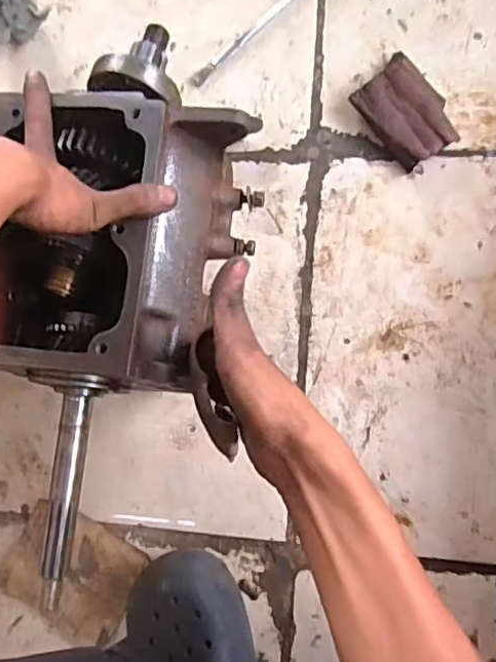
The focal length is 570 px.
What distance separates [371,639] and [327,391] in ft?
0.95

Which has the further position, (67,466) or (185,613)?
(185,613)

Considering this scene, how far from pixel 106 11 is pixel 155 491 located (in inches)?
21.46

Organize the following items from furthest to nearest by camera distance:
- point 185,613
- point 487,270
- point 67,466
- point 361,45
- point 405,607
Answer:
point 361,45 → point 487,270 → point 185,613 → point 67,466 → point 405,607

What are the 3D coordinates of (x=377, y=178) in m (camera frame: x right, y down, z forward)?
(0.133, -0.156, 0.595)

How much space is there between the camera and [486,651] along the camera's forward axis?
50.8 centimetres

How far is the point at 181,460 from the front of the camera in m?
0.59

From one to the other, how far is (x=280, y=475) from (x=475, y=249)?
351mm

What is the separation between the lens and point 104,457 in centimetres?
59.7

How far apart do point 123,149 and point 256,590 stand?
1.396 feet

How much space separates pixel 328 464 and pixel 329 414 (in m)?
0.25

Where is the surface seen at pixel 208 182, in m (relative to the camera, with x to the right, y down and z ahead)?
(-0.031, -0.119, 0.470)

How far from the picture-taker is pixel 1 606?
598mm

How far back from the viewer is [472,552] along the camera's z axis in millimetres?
525

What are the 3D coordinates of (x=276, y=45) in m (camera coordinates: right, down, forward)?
(0.032, -0.308, 0.638)

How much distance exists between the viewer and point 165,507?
586 millimetres

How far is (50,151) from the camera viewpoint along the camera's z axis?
1.348ft

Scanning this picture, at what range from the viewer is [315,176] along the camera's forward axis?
0.61 metres

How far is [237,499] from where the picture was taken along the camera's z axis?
0.57 metres

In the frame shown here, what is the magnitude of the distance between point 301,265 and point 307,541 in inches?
12.98

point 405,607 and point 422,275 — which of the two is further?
point 422,275

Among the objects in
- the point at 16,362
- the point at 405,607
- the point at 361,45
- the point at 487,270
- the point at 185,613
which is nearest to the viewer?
the point at 405,607

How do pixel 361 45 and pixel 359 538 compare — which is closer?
pixel 359 538
